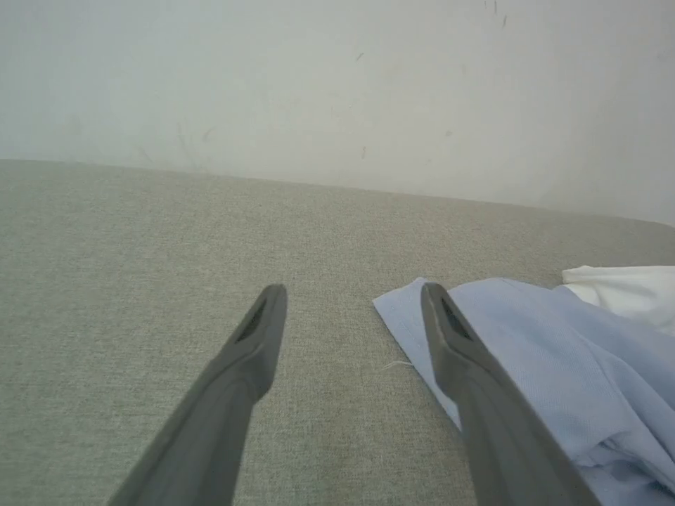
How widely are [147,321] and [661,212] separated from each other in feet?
2.98

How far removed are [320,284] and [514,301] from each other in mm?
132

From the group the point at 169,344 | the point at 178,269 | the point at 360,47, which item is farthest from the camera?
the point at 360,47

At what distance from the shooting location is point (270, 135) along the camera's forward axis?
521 mm

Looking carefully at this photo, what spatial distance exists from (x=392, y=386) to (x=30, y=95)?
1.937 feet

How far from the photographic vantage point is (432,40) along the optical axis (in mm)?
442

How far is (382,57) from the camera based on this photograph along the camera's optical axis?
0.46m

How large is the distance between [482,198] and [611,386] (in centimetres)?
48.8

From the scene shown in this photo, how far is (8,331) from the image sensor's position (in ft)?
0.68

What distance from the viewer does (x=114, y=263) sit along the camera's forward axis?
0.26 meters

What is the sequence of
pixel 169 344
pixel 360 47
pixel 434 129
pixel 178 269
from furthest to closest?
pixel 434 129
pixel 360 47
pixel 178 269
pixel 169 344

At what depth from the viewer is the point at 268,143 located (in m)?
0.53

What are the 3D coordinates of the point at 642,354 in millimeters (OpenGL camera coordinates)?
(161, -54, -169)

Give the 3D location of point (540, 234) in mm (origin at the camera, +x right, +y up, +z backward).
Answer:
(233, 21, -383)

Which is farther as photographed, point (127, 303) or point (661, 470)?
point (127, 303)

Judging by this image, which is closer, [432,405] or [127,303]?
[432,405]

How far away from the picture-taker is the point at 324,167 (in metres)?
0.56

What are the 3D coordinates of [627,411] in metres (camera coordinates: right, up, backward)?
(0.139, -0.077, -0.154)

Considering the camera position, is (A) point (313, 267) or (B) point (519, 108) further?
(B) point (519, 108)

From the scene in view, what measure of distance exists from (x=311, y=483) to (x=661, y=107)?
727 millimetres

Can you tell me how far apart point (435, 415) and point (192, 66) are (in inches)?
19.29

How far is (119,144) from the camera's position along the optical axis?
52.1cm

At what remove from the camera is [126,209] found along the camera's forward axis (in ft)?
1.05
